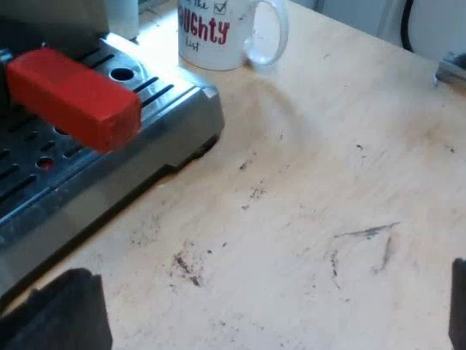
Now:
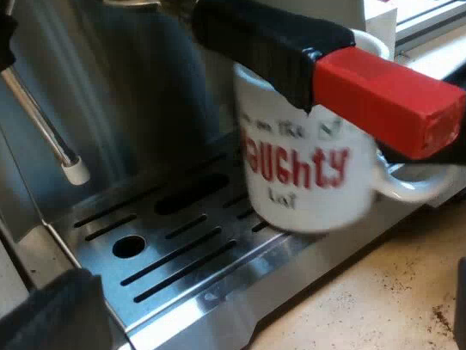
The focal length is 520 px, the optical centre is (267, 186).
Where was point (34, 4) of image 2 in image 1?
out of view
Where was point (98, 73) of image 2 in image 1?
out of view
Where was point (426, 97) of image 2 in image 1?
[104, 101]
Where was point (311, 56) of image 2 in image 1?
[1, 59]
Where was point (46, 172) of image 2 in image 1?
out of view
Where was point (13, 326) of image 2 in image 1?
on the gripper
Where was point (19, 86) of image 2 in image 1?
out of view
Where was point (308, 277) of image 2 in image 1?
[52, 245]
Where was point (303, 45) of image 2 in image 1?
out of view
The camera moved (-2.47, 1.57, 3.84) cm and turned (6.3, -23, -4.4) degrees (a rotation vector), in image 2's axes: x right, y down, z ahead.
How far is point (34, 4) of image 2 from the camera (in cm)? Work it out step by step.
Match in image 1: out of view, so can't triangulate
Depth by eye ≈ 26.3 cm
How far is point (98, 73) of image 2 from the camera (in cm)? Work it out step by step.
Match in image 1: out of view, so can't triangulate
Depth by eye ≈ 30.1 cm
